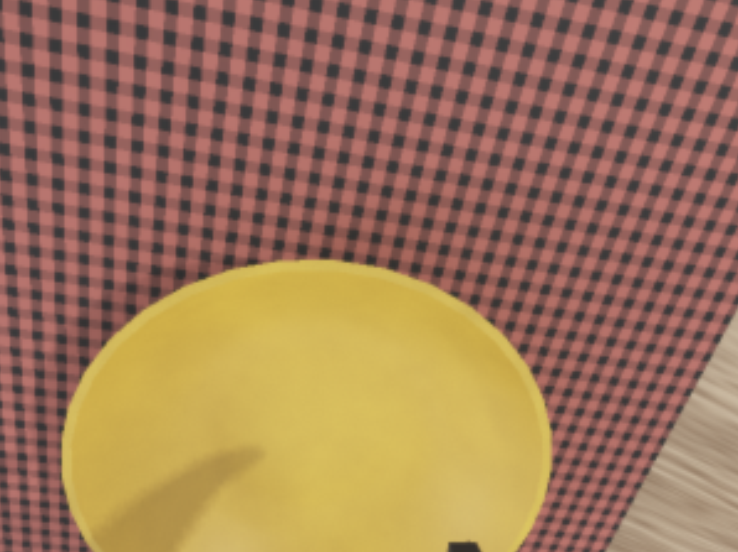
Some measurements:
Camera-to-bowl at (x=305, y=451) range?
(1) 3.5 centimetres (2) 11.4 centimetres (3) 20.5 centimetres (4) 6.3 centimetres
3
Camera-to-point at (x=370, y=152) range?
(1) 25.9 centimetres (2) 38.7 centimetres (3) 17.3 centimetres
3
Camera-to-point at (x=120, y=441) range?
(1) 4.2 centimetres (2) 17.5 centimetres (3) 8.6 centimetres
2
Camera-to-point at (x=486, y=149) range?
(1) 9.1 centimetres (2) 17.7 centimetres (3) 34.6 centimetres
2
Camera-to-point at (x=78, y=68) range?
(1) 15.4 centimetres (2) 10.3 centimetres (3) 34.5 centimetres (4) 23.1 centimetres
1
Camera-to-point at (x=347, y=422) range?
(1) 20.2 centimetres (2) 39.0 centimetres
1
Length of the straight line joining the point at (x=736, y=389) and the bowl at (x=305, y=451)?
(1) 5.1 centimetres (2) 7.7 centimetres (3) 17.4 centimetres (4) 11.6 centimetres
3
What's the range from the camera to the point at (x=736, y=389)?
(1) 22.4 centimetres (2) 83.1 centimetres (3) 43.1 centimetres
1
